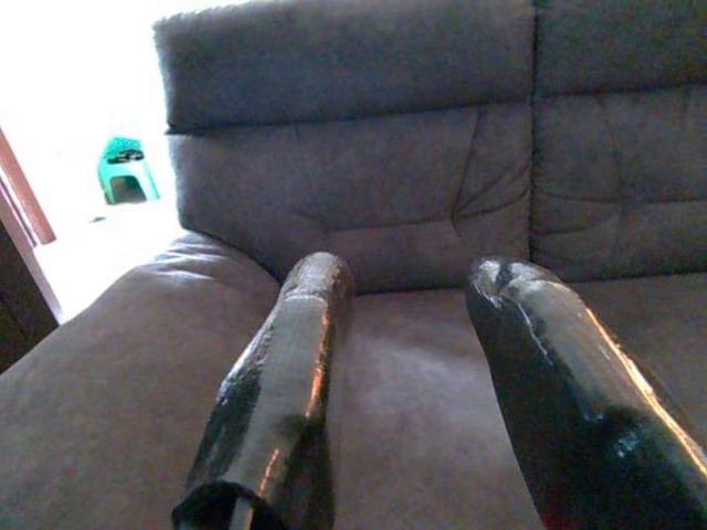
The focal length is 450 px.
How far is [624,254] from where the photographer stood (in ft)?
2.531

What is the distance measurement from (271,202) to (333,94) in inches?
8.43

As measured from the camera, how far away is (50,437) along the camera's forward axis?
41.3 cm

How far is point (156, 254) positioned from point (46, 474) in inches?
17.24

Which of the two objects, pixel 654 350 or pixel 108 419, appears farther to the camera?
pixel 654 350

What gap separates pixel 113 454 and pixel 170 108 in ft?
1.992

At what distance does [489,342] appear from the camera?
0.084m

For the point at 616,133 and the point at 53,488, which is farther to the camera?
the point at 616,133

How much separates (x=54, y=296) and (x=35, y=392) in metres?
0.859

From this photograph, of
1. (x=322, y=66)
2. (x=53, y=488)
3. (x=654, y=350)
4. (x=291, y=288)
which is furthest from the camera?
(x=322, y=66)

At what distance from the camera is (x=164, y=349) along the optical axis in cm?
54.0

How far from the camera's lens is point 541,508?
7.0 centimetres

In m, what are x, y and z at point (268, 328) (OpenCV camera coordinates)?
(-0.013, 0.011, 0.068)

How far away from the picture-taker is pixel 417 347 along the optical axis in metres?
0.641

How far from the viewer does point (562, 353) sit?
0.201 ft

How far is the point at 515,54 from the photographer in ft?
2.376

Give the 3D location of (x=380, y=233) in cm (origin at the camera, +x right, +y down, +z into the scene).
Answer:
(4.9, -4.7, 78.5)

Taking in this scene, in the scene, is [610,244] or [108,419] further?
[610,244]

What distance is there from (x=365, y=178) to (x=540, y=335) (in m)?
0.721

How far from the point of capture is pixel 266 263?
2.637 feet

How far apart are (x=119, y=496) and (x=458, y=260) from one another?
0.601 metres

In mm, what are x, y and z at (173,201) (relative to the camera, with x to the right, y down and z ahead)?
(-342, -112, 842)

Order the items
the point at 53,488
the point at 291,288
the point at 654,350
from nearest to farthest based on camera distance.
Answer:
the point at 291,288 < the point at 53,488 < the point at 654,350
